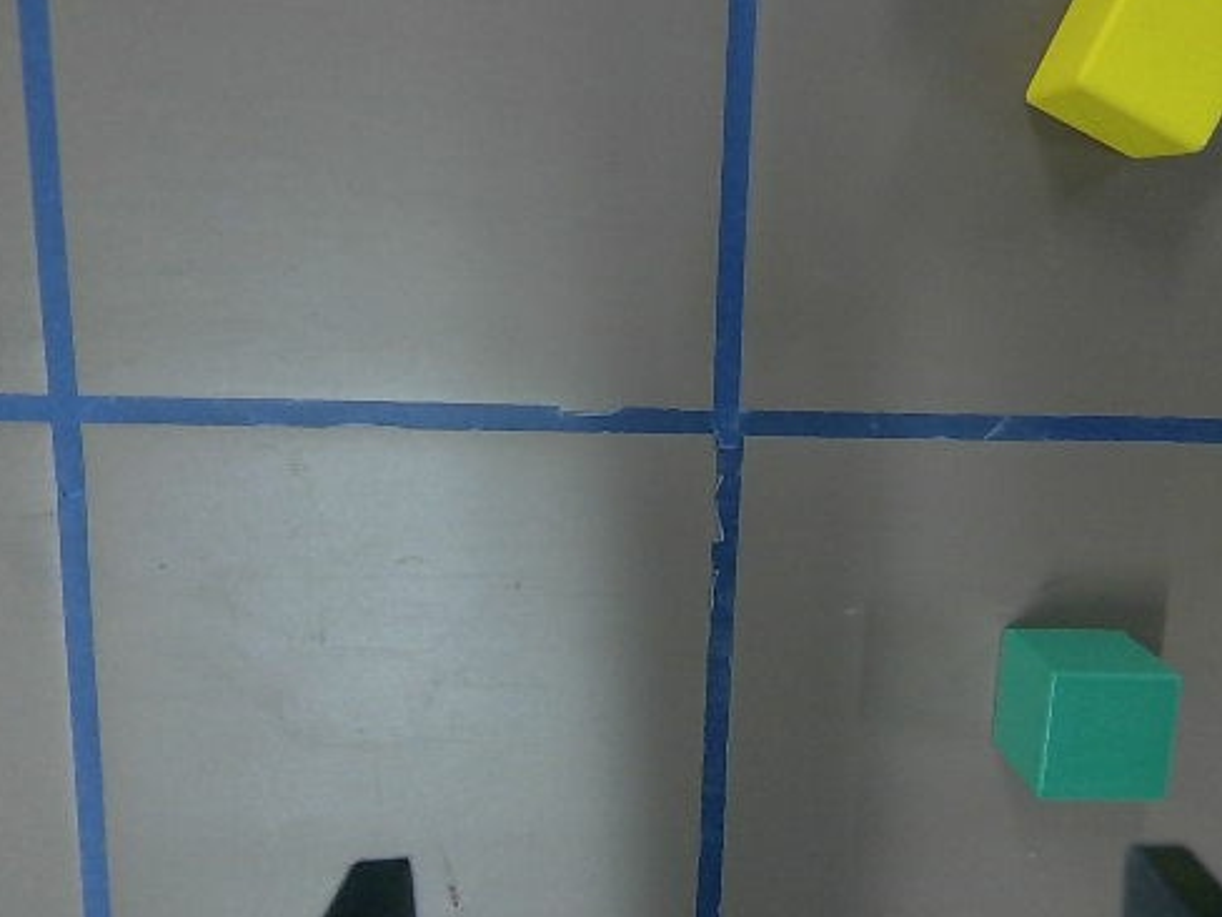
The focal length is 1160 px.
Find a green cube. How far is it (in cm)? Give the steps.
Position in the image: (1083, 725)
Opposite edges: (998, 708), (1175, 721)
Size in the image = √((1175 - 998)² + (721 - 708)²) = 177 px
Real size ≈ 6.5 cm
Depth = focal length × real size / size in the image = 1160 × 6.5 / 177 = 42.6 cm
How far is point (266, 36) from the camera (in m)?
0.397
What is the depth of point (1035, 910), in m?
0.489
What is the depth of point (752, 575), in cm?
44.9
